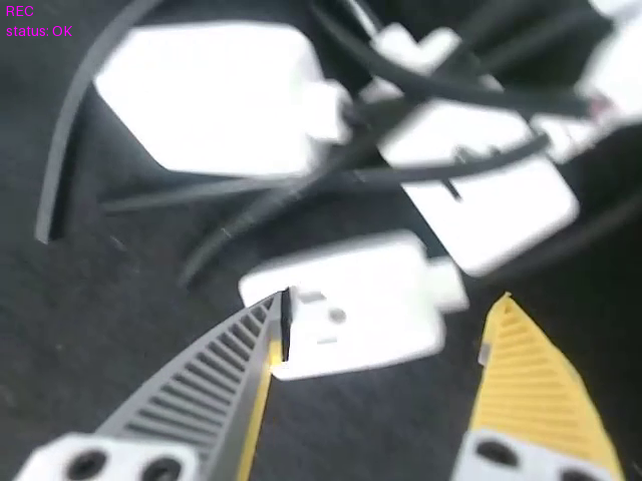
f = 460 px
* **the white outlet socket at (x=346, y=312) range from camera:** 4.5 inches
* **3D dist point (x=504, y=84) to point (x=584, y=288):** 2.3 inches
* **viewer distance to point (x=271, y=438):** 5.9 inches
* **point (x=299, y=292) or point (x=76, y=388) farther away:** point (x=76, y=388)
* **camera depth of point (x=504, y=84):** 4.5 inches
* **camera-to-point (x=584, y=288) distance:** 4.9 inches
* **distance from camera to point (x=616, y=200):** 4.6 inches
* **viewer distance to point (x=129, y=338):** 5.8 inches
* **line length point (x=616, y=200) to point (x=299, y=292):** 3.3 inches
